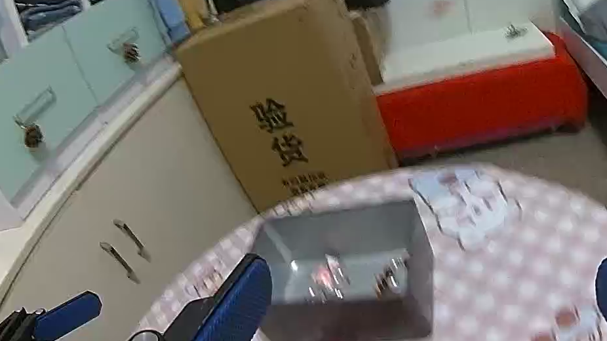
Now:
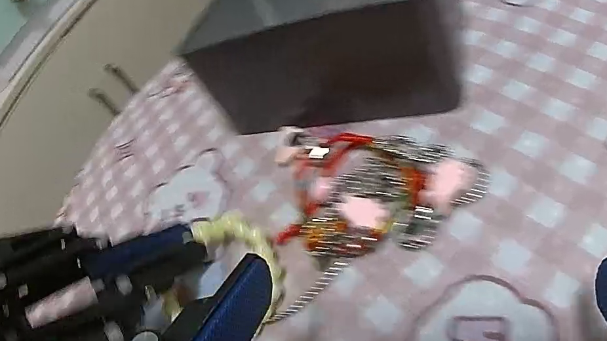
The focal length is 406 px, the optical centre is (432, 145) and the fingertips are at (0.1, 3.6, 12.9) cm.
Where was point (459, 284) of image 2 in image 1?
out of view
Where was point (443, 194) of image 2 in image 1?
out of view
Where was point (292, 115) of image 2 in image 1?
[315, 337]
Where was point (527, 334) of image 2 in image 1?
out of view
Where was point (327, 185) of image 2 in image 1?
out of view
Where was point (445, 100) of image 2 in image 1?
[419, 332]
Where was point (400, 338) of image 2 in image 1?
out of view
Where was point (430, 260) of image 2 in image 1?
out of view
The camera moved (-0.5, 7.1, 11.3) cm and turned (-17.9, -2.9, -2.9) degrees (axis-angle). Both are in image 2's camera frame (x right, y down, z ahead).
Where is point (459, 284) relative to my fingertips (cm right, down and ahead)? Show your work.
In image 1: out of view, so can't triangulate
Estimated depth ≈ 14.7 cm
Right of the camera ≈ 1.0 cm
Down from the camera ≈ 5.3 cm
Offset = (right, down, depth) - fingertips = (1.0, 5.3, 14.7) - (0.1, 3.6, 12.9) = (0.9, 1.7, 1.8) cm
Would closing now pinch that exact spot? no
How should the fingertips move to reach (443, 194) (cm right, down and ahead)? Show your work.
In image 1: out of view, so can't triangulate
Estimated depth ≈ 16.4 cm
Right of the camera = (x - centre x) · depth / focal length = (443 - 432) · 16.4 / 406 = 0.4 cm
Down from the camera = (y - centre y) · depth / focal length = (194 - 145) · 16.4 / 406 = 2.0 cm
Offset = (right, down, depth) - fingertips = (0.4, 2.0, 16.4) - (0.1, 3.6, 12.9) = (0.3, -1.6, 3.5) cm
Would closing now pinch that exact spot? no
